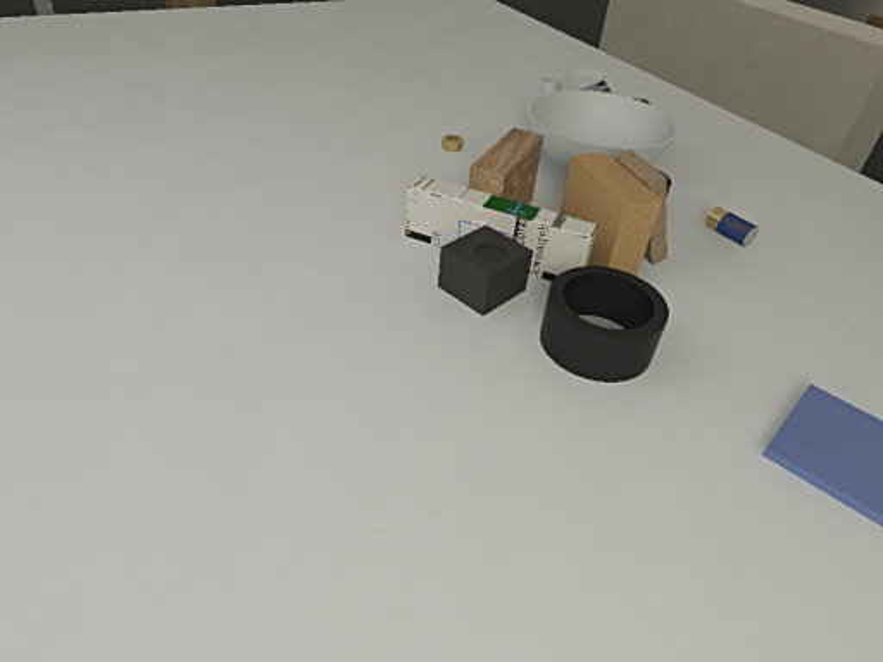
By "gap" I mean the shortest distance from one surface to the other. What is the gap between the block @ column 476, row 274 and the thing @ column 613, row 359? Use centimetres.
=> 4.0 cm
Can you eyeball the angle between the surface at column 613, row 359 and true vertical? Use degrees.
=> 0°
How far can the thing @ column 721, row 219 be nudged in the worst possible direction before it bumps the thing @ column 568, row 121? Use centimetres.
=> 9.5 cm
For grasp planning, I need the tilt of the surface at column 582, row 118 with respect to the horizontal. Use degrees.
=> 56°
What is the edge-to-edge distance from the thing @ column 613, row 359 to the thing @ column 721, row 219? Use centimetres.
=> 20.8 cm
